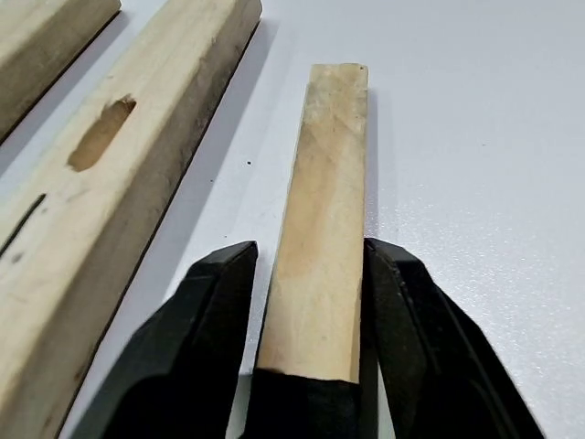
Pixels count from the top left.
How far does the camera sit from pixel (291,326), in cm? 8
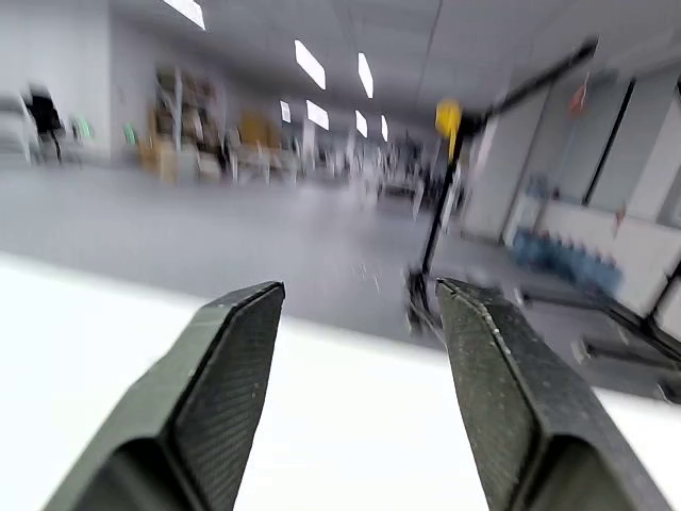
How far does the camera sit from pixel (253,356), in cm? 8
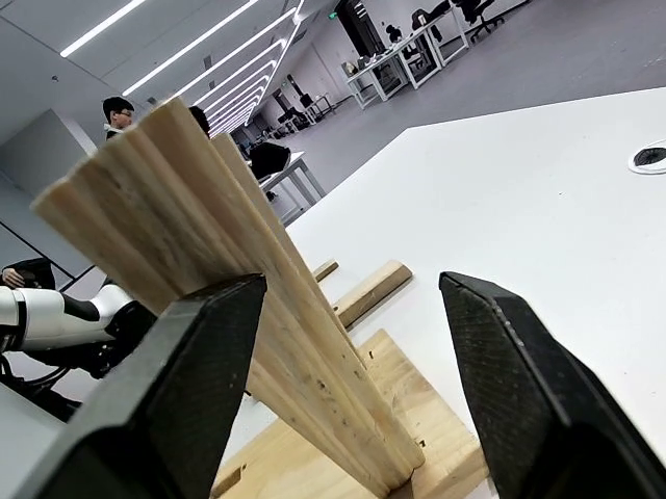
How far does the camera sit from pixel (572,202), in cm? 31
